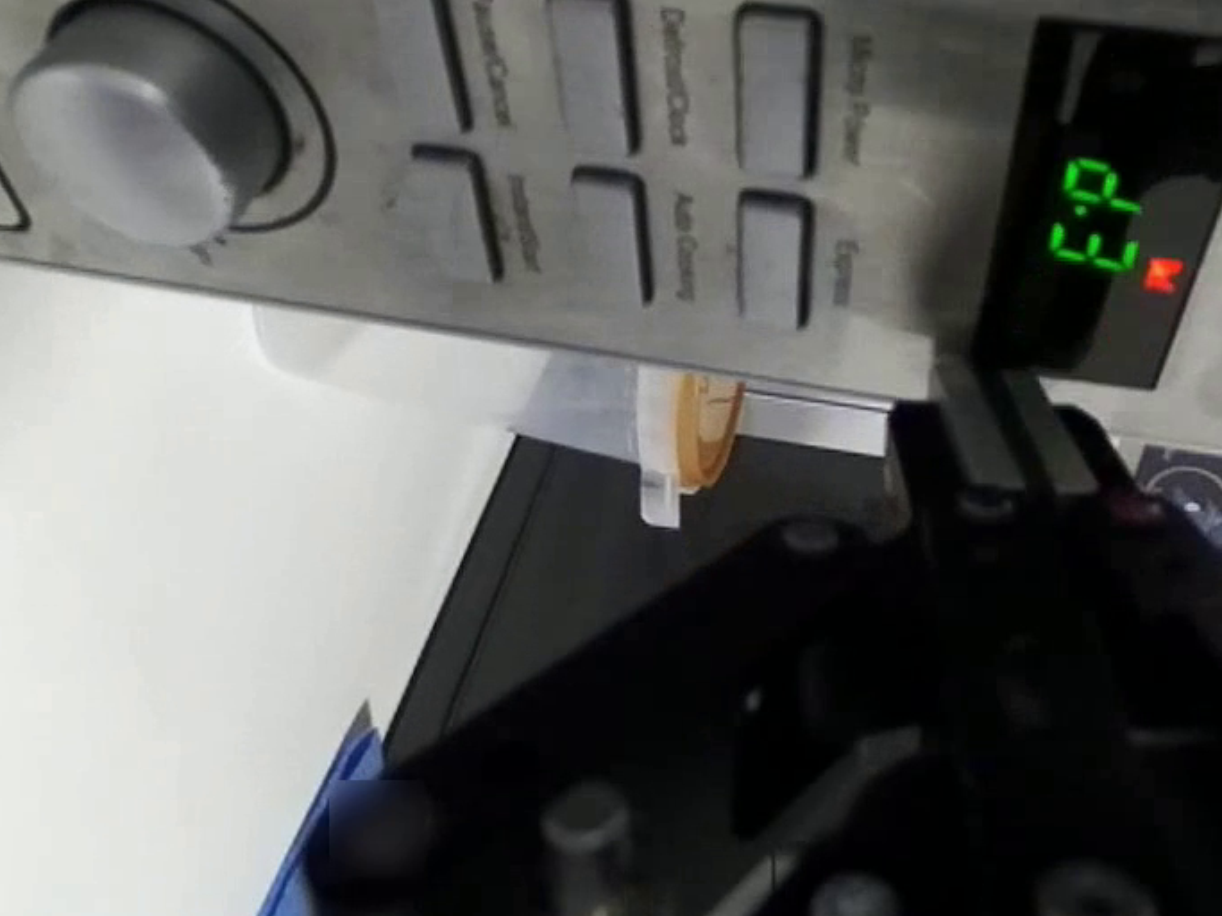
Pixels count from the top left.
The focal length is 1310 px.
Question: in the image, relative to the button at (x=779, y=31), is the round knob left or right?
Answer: Left

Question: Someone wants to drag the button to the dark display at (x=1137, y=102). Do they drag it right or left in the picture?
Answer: Right

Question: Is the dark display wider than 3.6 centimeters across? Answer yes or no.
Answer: No

